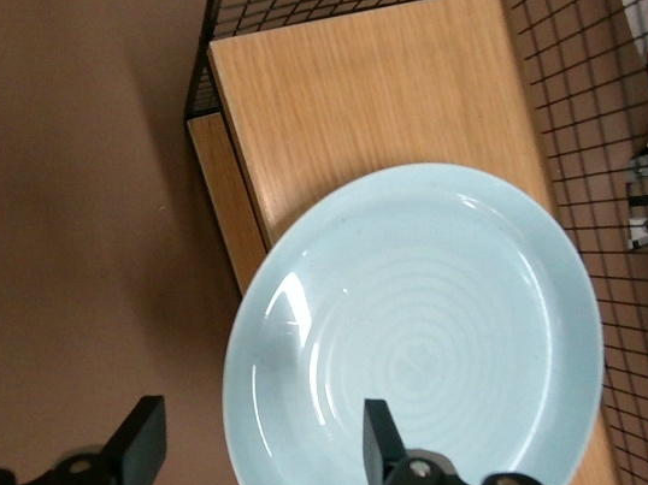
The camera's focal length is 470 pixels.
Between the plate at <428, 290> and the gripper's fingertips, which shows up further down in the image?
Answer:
The gripper's fingertips
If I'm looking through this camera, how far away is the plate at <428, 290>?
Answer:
Approx. 0.214 metres
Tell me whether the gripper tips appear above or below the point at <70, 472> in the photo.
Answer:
Above
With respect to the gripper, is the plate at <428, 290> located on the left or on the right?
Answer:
Right
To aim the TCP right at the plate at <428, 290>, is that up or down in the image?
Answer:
Up
